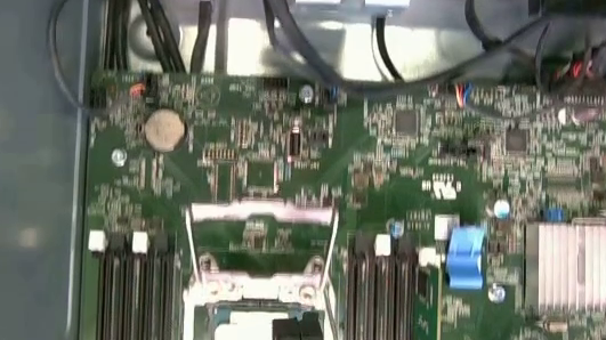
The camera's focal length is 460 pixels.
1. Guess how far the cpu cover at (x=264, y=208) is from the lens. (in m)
0.224 m
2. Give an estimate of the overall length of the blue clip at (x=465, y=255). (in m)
0.032 m
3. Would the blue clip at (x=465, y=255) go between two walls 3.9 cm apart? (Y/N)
Y
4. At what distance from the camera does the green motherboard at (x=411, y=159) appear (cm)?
23.3 cm
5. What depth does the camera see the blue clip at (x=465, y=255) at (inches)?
8.9 in
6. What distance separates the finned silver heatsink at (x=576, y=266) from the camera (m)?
0.223 m
